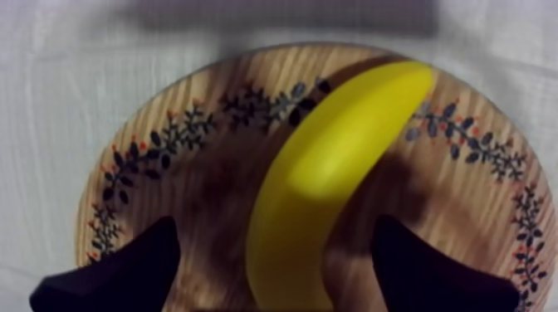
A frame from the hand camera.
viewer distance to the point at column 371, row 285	0.162 meters
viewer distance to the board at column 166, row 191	0.149 meters
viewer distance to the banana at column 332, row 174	0.108 meters
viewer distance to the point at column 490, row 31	0.129 meters
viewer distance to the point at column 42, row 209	0.169 meters
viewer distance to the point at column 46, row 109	0.152 meters
